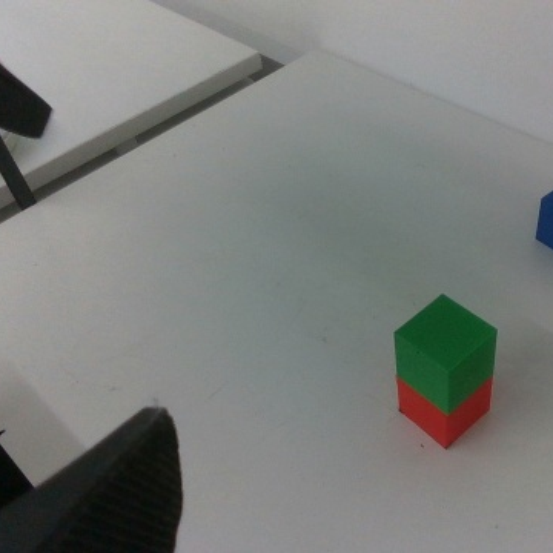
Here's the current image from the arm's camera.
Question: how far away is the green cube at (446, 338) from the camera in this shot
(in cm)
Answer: about 45.7 cm

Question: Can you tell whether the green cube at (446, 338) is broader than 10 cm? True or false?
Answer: false

